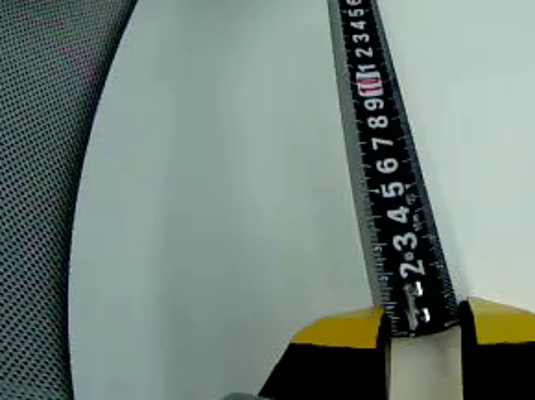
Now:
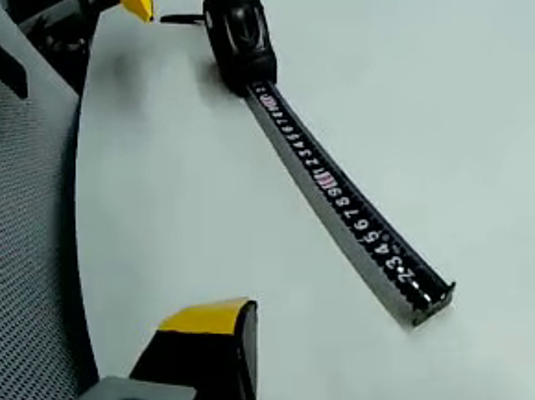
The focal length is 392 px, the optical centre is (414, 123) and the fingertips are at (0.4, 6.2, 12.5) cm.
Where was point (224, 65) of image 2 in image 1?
out of view
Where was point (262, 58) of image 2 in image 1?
out of view
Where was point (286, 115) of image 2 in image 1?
out of view
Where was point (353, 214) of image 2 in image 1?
[383, 146]
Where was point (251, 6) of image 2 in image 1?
out of view
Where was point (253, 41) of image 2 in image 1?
out of view
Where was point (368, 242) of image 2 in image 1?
[383, 196]
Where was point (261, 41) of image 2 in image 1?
out of view
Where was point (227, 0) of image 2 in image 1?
out of view
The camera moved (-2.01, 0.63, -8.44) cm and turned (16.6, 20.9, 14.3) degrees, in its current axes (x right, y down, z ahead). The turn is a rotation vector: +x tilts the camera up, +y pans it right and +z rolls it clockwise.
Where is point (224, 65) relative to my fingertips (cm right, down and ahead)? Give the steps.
Same point in image 1: out of view, so can't triangulate
Depth ≈ 30.4 cm
Right of the camera ≈ -16.3 cm
Down from the camera ≈ -4.9 cm
Offset = (right, down, depth) - fingertips = (-16.3, -4.9, 30.4) - (0.4, 6.2, 12.5) = (-16.7, -11.1, 17.9) cm
Between the fingers? no
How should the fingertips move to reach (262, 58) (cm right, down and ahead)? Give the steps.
Same point in image 1: out of view, so can't triangulate
Depth ≈ 30.0 cm
Right of the camera ≈ -12.4 cm
Down from the camera ≈ -5.3 cm
Offset = (right, down, depth) - fingertips = (-12.4, -5.3, 30.0) - (0.4, 6.2, 12.5) = (-12.8, -11.5, 17.5) cm
Between the fingers? no
